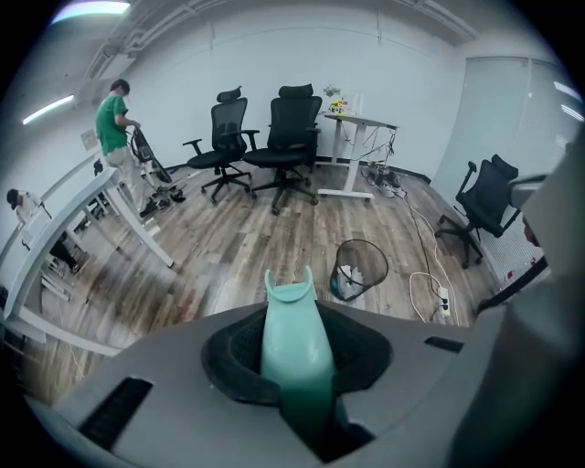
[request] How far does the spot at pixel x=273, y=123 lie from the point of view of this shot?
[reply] Roughly 1156 millimetres.
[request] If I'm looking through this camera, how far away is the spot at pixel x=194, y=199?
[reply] Roughly 1426 millimetres.
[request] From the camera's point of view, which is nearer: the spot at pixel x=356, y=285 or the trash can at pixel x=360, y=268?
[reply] The spot at pixel x=356, y=285.
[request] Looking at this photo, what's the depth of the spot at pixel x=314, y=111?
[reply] Roughly 1043 millimetres.
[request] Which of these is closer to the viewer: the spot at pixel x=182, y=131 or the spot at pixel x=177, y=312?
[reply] The spot at pixel x=177, y=312.
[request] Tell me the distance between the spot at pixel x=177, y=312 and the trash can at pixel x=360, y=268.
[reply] Roughly 1103 millimetres.
